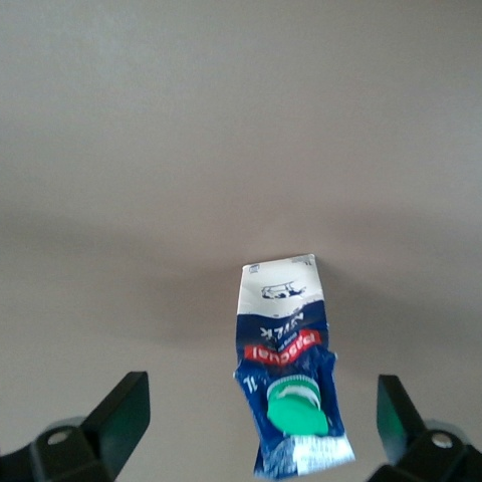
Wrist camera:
the green cap L-R distance from jaws - right 0.013 m
fingers to the green cap forward along the tool axis - 0.046 m
